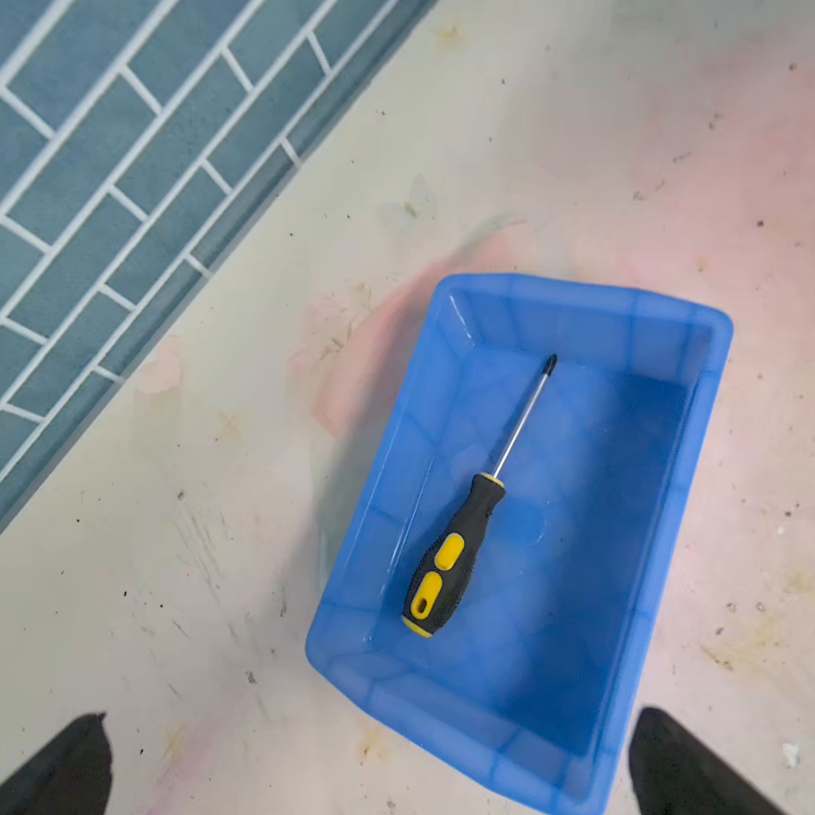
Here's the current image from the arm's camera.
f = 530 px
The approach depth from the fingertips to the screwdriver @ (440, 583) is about 14 cm.
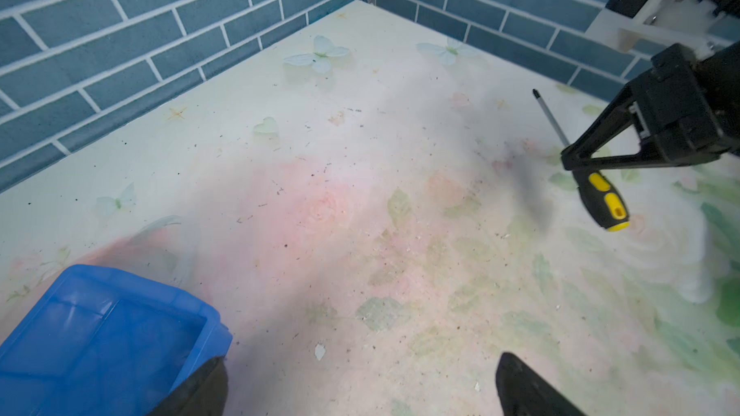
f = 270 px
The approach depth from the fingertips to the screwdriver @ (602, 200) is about 15 cm.
